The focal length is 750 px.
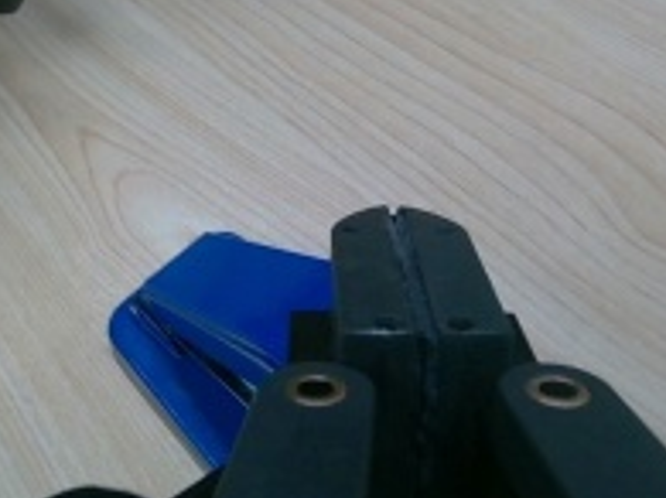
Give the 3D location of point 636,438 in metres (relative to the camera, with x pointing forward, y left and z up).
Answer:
(0.064, -0.026, -0.016)

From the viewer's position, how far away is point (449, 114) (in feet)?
0.839

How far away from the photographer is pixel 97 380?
21.1 cm

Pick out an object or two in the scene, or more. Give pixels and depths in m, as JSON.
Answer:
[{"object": "blue stapler", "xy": [206, 325], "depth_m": 0.190}]

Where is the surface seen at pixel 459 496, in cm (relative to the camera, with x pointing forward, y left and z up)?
(8.0, -1.3, -2.6)

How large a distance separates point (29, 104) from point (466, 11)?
17.4 centimetres

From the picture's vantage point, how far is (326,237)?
0.757ft

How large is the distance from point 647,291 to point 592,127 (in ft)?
0.211

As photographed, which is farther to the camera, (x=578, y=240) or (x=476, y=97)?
(x=476, y=97)

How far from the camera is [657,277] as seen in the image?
20.9cm

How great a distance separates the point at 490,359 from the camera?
7.7cm

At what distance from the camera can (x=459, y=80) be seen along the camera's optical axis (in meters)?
0.265

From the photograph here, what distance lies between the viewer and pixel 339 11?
0.296 meters

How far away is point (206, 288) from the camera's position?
20.6 centimetres

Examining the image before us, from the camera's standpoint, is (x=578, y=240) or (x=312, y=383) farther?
(x=578, y=240)

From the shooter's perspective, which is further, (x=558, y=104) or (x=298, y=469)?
(x=558, y=104)

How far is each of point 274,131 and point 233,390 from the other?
0.353 feet

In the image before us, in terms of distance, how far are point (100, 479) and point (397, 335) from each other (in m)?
0.144
